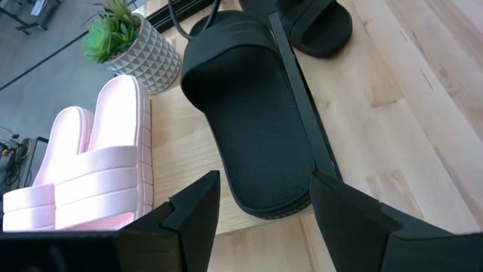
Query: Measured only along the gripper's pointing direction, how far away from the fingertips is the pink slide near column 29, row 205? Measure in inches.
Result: Approx. 5 in.
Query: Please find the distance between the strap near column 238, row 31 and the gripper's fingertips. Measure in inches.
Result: Approx. 7 in.
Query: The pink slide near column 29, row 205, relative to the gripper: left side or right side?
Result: Left.
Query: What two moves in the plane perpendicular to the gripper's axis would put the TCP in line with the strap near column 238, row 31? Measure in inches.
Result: 1 in left, then 3 in up.
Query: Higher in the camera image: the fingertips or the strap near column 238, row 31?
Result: The strap near column 238, row 31.
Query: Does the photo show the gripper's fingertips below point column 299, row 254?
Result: No.
